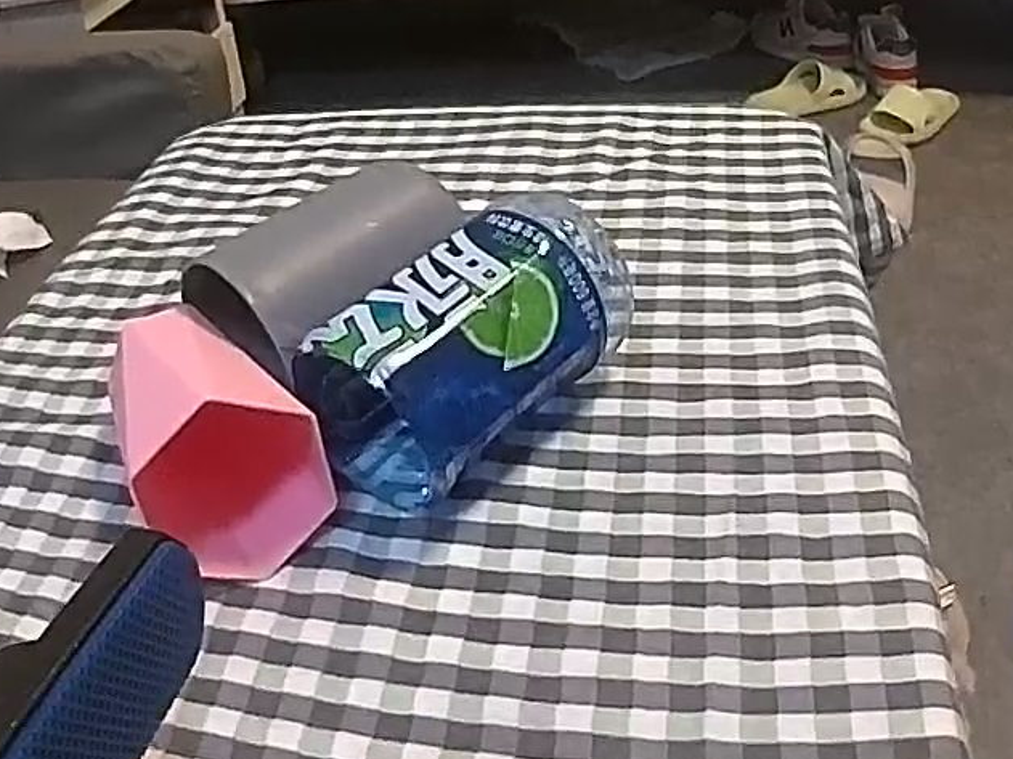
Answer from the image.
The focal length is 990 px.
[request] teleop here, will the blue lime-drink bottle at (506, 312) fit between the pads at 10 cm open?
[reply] Yes
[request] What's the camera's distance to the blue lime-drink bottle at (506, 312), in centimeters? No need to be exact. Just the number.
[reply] 32
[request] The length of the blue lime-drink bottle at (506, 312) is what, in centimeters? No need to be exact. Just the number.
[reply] 12
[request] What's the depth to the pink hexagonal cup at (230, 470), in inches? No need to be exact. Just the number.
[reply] 11
